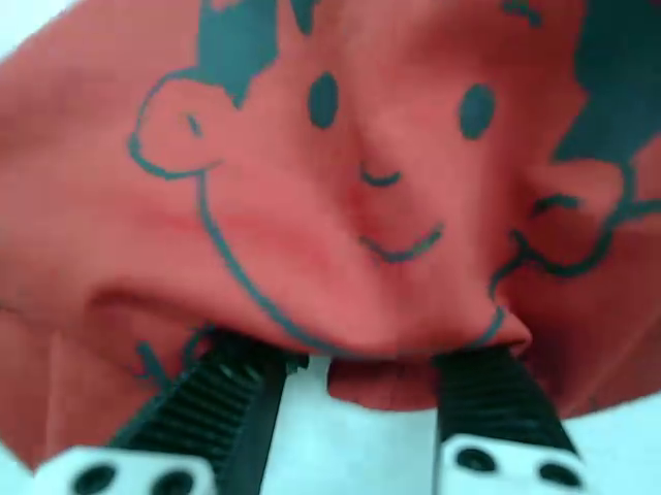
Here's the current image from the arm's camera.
| depth to the spot at x=466, y=394 | 9.2 centimetres |
| depth to the spot at x=458, y=413 | 8.8 centimetres |
| depth to the spot at x=413, y=463 | 14.3 centimetres |
| depth to the spot at x=339, y=423 | 14.2 centimetres |
| depth to the spot at x=264, y=402 | 10.0 centimetres |
| depth to the spot at x=259, y=423 | 9.7 centimetres |
| the spot at x=500, y=447 depth (from camera) | 7.7 centimetres |
